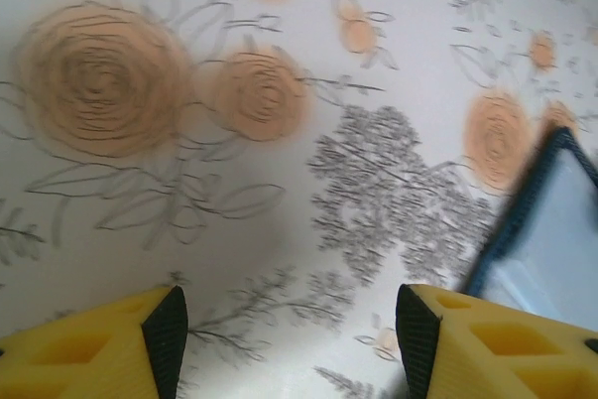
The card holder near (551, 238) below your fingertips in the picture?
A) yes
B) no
B) no
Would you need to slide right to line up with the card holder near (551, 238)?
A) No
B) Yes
B) Yes
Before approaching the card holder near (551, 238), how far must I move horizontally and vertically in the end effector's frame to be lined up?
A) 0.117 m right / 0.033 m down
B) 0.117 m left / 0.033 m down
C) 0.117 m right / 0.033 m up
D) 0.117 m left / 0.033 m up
A) 0.117 m right / 0.033 m down
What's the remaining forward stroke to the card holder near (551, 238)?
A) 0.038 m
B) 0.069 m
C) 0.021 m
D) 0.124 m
B) 0.069 m
